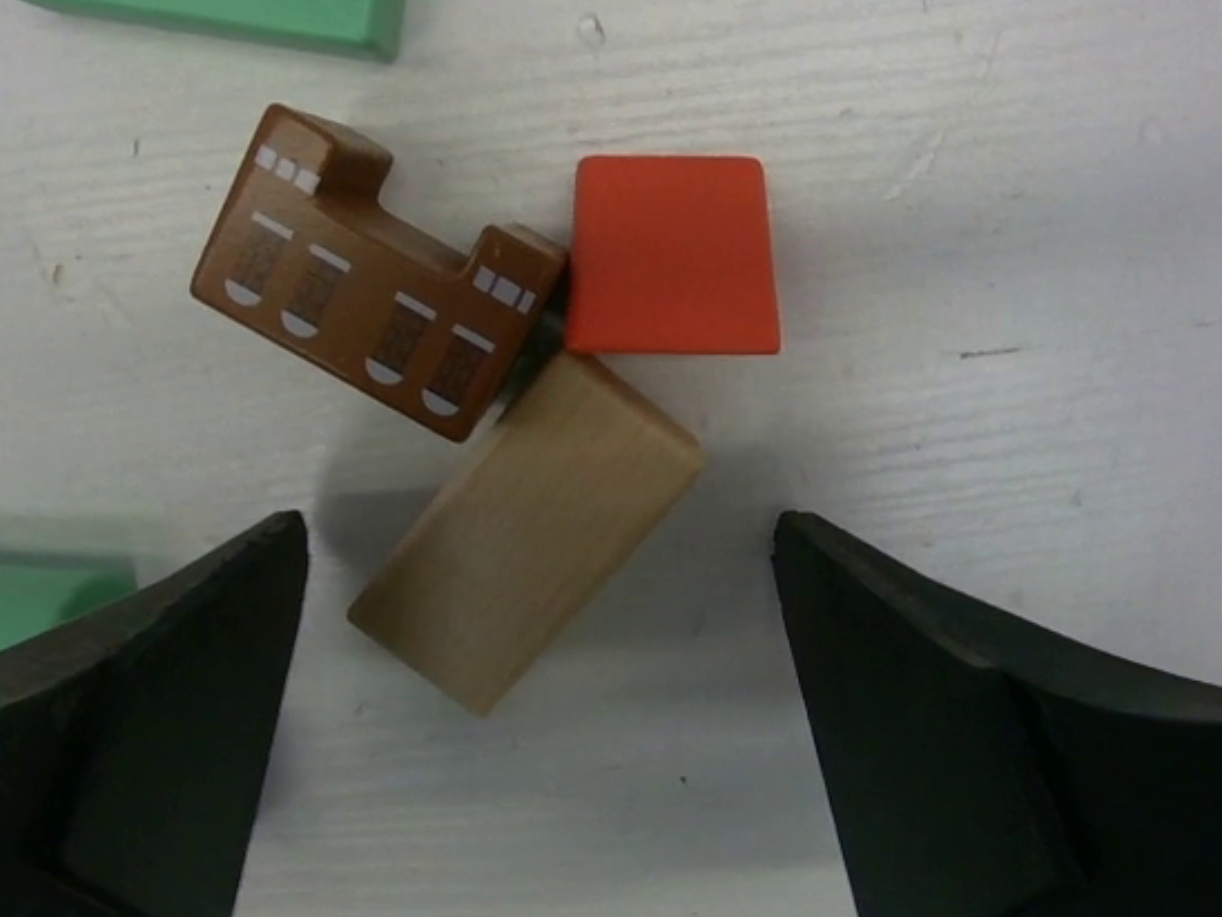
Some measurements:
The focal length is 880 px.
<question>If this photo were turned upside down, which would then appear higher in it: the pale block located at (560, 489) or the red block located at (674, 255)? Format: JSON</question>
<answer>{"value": "the pale block"}</answer>
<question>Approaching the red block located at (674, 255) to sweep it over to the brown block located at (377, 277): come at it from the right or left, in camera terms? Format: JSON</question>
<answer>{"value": "right"}</answer>
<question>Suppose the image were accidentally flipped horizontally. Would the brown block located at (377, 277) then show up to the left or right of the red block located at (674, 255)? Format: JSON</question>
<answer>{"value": "right"}</answer>
